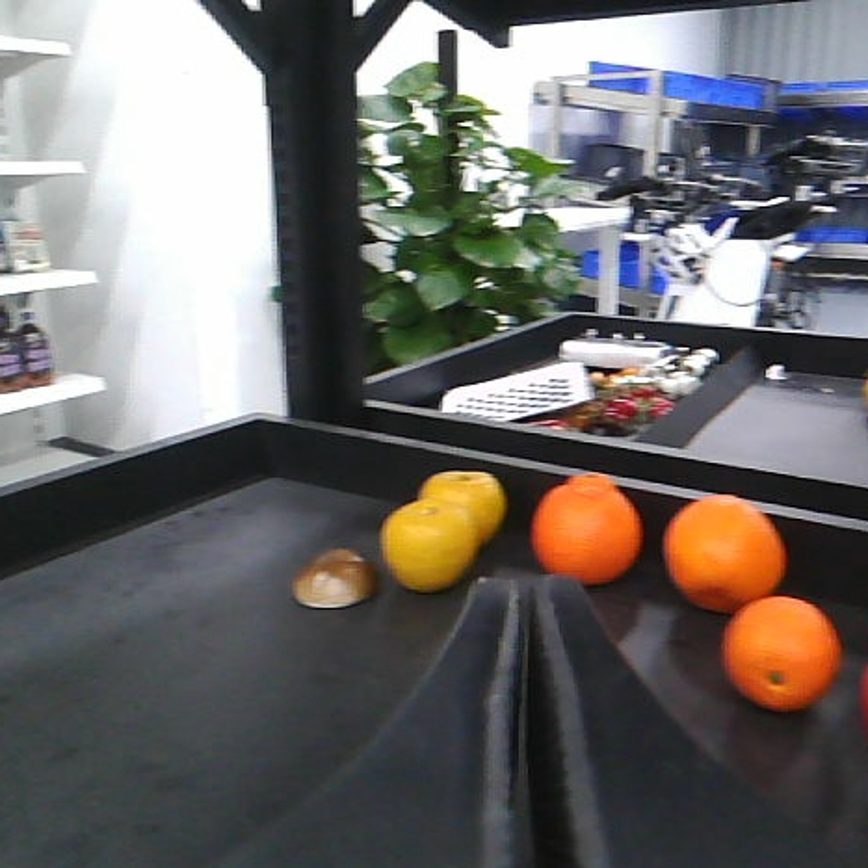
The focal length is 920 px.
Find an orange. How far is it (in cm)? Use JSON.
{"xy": [781, 649], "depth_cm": 59.5}
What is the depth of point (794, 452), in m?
1.146
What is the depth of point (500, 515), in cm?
86.8
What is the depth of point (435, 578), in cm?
76.9
